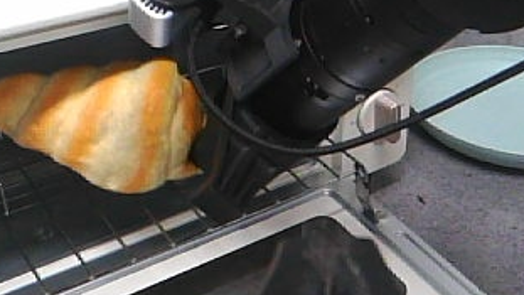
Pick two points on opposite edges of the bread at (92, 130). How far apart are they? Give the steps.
Physical span ≈ 6.9 cm
Opposite edges: (85, 65), (98, 184)
Span in pixels = √((98 − 85)² + (184 − 65)²) = 120 px
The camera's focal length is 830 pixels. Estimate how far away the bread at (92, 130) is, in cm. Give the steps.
Distance from the camera = focal length × physical span ÷ span in pixels = 830 × 6.9 ÷ 120 = 47.7 cm
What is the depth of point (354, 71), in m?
0.366
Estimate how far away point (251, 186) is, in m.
0.424
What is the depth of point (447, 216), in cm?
60.6
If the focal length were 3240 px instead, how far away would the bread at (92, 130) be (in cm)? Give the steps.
Distance from the camera = focal length × physical span ÷ span in pixels = 3240 × 6.9 ÷ 120 = 186.3 cm
